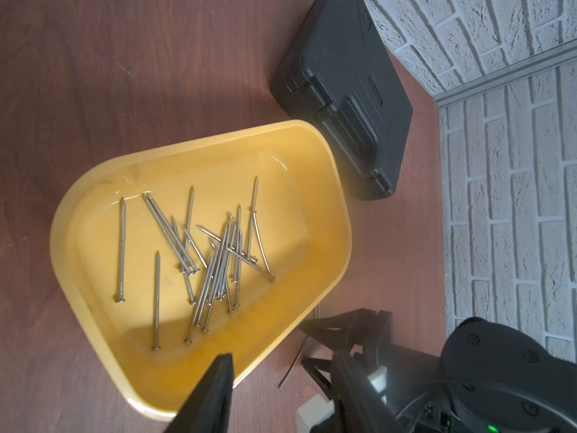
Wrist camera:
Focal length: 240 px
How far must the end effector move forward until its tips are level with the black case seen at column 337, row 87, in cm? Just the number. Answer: 25.5
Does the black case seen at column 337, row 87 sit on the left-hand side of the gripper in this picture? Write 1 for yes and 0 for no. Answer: 0
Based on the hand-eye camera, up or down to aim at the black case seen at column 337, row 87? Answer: up
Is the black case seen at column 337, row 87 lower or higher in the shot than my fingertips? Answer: higher
